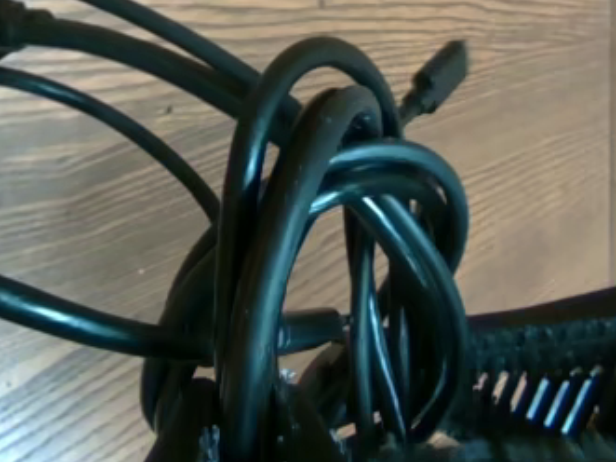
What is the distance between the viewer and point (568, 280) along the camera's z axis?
70.2 centimetres

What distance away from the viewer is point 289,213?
0.094 meters

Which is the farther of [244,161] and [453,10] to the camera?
[453,10]

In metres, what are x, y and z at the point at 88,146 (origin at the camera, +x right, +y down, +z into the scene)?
(-0.109, -0.042, 0.290)

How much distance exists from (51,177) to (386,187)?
0.712ft

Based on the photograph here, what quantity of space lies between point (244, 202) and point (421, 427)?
64 millimetres

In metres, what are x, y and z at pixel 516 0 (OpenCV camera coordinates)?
(0.188, -0.209, 0.552)

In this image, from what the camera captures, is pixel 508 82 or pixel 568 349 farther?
pixel 508 82

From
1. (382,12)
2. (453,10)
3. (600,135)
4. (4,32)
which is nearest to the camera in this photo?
(4,32)

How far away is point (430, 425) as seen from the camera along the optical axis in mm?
128

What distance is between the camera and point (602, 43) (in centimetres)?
68.8

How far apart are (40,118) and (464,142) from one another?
0.361 m

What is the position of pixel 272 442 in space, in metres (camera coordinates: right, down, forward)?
(-0.005, 0.028, 0.082)

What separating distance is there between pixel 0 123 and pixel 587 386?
24.7cm

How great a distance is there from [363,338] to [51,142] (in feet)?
0.695

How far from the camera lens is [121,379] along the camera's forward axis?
0.323 meters

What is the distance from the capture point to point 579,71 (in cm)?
66.0

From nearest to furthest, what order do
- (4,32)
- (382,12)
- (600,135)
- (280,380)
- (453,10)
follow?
1. (280,380)
2. (4,32)
3. (382,12)
4. (453,10)
5. (600,135)

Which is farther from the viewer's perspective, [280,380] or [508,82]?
[508,82]

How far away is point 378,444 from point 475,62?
456 mm

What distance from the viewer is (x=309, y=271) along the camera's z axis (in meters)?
0.413

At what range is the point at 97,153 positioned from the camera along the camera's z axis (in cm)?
29.4

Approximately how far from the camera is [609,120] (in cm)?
73.0
